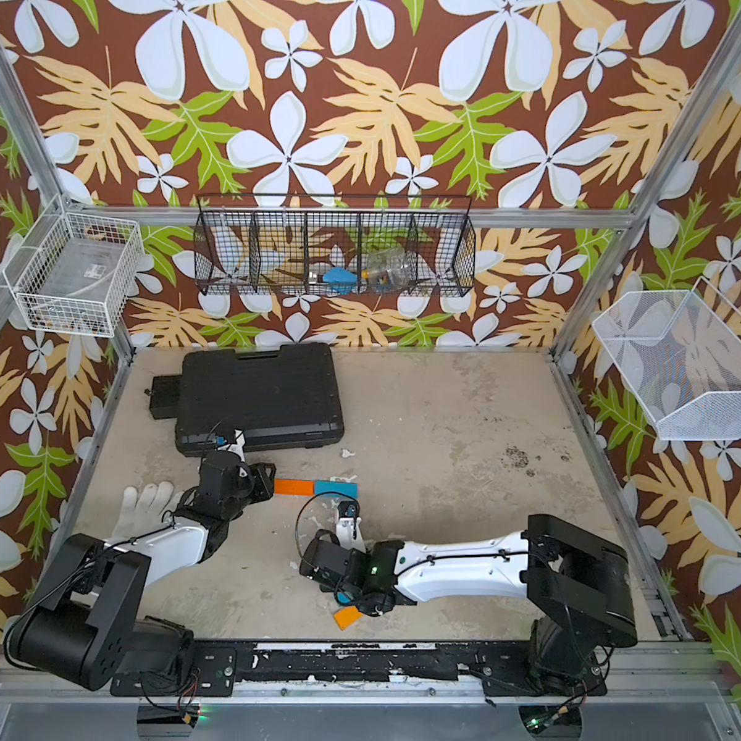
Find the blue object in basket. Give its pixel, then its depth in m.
(342, 281), 0.961 m
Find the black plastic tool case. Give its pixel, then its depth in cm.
(289, 396), 103.2 cm
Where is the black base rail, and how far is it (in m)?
(208, 670), 0.752 m
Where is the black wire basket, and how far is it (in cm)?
(263, 243), 98.5 cm
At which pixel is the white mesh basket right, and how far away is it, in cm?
(696, 372), 81.2 cm
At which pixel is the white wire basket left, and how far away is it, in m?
(75, 276), 0.864 m
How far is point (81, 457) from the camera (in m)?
1.055
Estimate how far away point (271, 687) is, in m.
0.746
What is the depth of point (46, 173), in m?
0.869
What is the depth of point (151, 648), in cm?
58.7
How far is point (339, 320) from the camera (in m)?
1.197
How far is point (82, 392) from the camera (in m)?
1.052
